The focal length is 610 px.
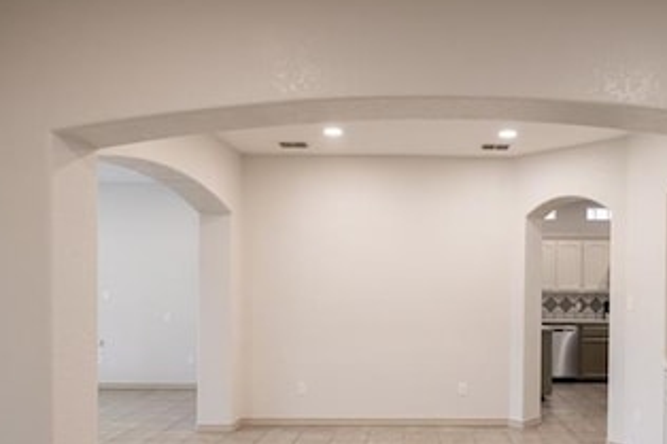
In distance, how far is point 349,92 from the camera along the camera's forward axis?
2.88 metres

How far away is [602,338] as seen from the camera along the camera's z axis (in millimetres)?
8876

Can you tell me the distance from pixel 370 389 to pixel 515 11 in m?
4.60

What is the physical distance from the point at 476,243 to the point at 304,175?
2.00 meters

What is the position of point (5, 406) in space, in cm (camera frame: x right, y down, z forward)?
(-145, 84, 290)

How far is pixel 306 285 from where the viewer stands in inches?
262

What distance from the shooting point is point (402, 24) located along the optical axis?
287 centimetres

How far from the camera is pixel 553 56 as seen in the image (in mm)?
2759

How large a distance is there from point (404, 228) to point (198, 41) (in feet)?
12.9

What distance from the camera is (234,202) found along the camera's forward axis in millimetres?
6504

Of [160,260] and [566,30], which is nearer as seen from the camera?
[566,30]

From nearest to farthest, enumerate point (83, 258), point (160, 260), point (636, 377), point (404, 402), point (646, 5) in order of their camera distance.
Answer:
point (646, 5) < point (83, 258) < point (636, 377) < point (404, 402) < point (160, 260)

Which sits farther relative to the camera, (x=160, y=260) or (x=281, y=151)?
(x=160, y=260)

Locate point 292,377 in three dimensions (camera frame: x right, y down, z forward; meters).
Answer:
(-0.42, 1.70, 6.58)

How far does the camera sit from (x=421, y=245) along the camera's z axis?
6.54 meters

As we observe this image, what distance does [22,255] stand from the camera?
2.97 meters

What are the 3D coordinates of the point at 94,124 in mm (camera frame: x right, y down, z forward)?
(-1055, -423, 3026)

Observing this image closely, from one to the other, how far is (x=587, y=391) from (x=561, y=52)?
22.2ft

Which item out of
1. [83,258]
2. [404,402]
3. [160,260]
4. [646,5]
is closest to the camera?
[646,5]

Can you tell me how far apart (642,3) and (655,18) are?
9 cm

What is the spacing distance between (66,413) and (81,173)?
3.80 feet

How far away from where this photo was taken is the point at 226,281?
20.8 feet

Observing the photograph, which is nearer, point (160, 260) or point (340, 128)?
point (340, 128)
